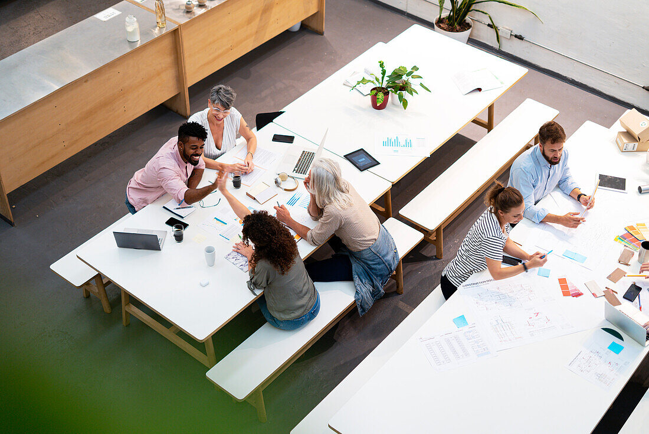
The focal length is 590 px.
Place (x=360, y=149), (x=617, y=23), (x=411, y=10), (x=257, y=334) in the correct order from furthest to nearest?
(x=411, y=10) > (x=617, y=23) > (x=360, y=149) > (x=257, y=334)

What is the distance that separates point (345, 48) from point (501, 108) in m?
1.84

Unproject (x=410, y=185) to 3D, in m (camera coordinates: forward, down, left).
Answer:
(5.04, -0.27, -0.73)

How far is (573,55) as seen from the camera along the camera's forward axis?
235 inches

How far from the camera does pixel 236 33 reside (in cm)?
581

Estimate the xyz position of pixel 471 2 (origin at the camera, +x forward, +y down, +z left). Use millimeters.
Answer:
(6164, -2232, -1524)

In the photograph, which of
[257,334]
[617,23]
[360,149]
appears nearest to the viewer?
[257,334]

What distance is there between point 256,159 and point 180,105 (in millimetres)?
1818

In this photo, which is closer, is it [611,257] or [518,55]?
[611,257]

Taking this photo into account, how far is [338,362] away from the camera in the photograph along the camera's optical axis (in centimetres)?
382

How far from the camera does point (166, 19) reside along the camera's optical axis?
16.9ft

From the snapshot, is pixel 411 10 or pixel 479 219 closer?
pixel 479 219

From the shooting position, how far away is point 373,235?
3.66m

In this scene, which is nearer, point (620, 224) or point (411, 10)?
point (620, 224)

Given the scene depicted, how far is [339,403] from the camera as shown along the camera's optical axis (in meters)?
3.12

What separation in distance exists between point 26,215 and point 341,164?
2.51 m

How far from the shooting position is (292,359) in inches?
136

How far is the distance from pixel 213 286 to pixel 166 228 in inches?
21.5

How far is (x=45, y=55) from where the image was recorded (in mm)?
4750

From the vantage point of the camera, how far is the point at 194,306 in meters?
3.24

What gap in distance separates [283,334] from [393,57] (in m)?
2.76

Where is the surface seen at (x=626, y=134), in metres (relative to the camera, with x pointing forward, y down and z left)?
(4.24, -0.59, -2.16)

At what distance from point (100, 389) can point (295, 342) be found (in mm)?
1258
